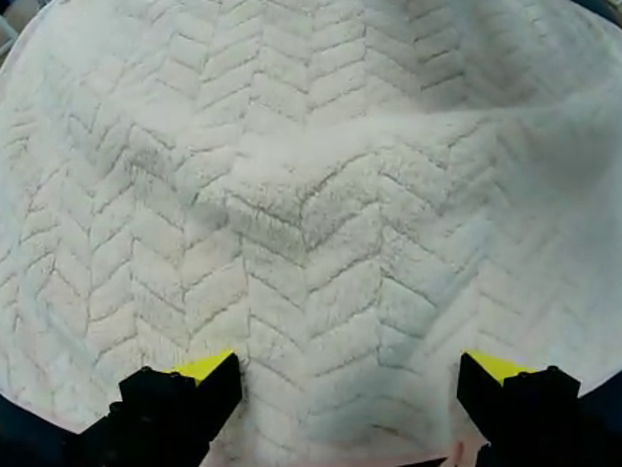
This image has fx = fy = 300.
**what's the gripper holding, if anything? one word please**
nothing

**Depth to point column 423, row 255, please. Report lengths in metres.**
0.110

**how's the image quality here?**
a bit soft and blurry

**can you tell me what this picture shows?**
a gripper with two black and yellow fingers is over a fluffy whitish fabric with a zigzag chevron pattern.

